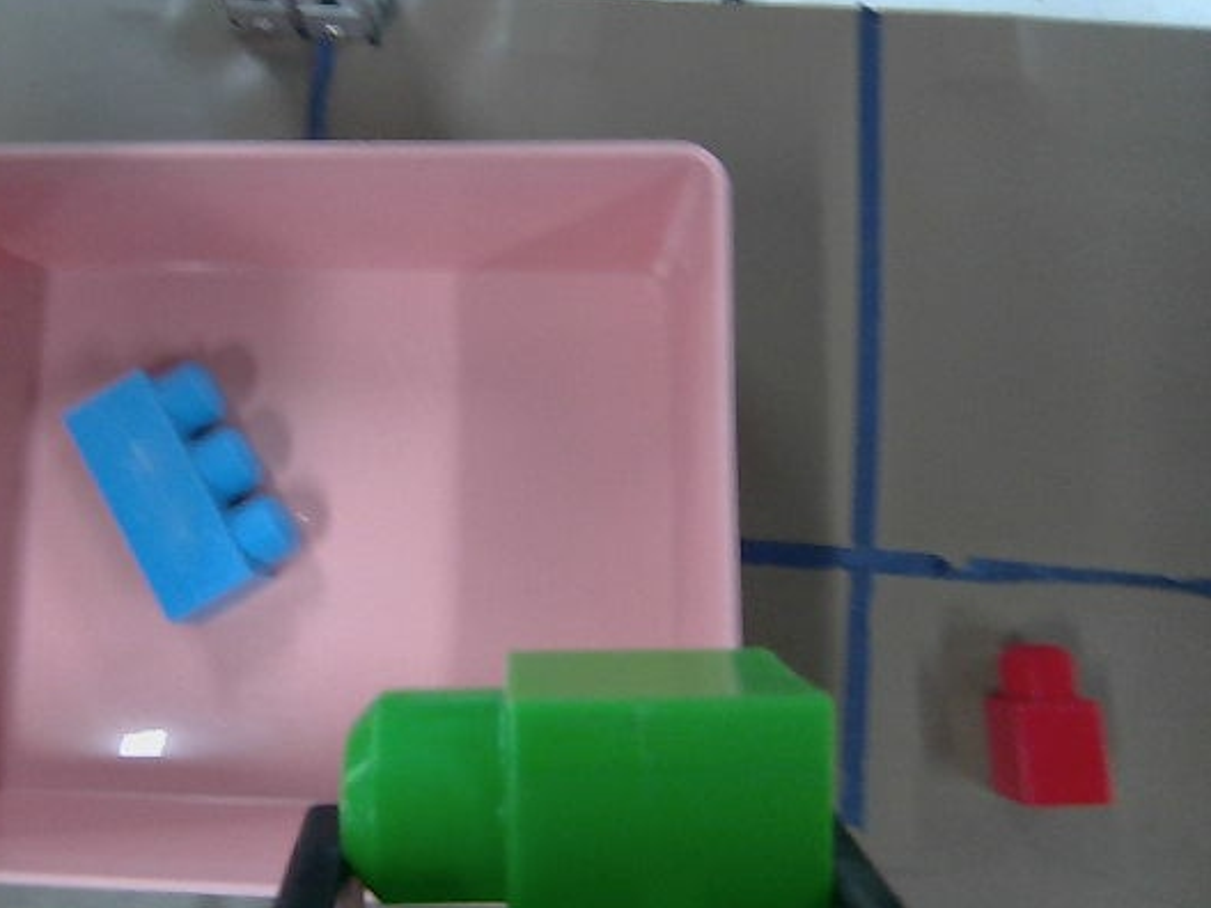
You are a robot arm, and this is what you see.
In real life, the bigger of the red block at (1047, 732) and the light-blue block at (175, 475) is the light-blue block.
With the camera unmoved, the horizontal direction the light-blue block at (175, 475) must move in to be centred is right.
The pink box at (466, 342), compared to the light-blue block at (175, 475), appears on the right side in the image.
